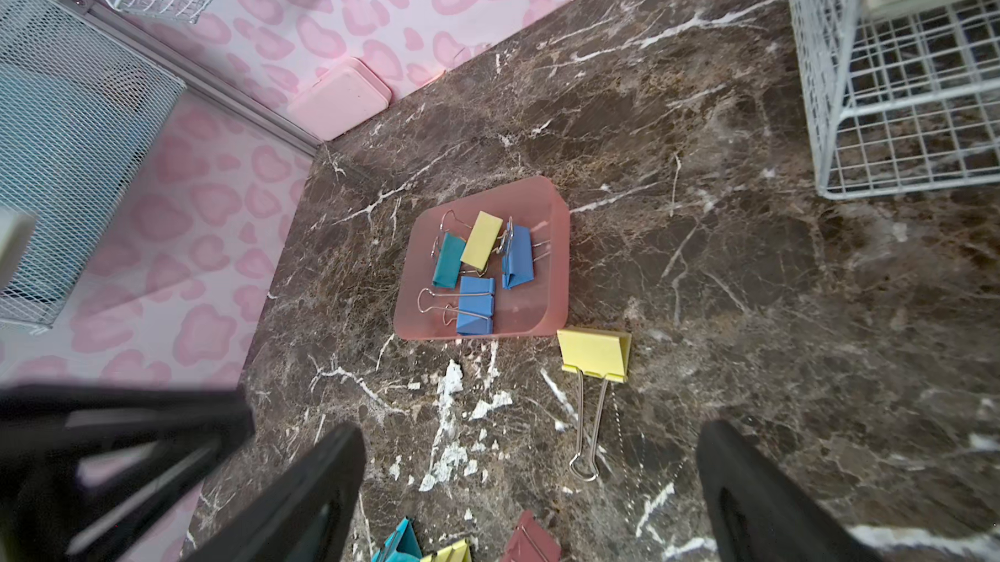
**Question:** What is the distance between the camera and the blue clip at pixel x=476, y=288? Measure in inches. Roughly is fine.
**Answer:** 14 in.

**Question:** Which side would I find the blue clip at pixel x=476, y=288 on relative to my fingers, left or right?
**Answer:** Left.

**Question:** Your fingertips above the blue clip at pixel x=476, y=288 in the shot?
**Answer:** No.

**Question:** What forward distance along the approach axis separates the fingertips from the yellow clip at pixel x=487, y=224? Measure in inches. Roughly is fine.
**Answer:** 10 in.

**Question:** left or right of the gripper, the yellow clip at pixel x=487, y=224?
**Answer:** Left.

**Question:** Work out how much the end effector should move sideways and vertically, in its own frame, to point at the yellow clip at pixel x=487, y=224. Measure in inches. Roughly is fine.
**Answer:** Left 2 in; down 3 in.

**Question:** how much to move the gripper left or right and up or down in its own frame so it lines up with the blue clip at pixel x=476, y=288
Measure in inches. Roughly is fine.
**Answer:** Left 2 in; down 4 in.

